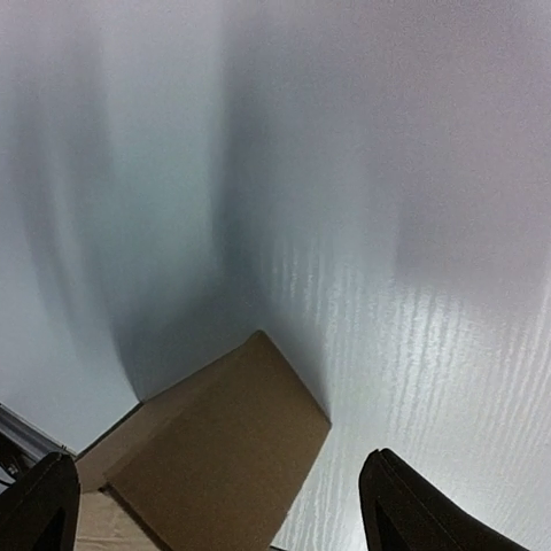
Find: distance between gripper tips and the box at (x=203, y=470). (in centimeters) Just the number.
3
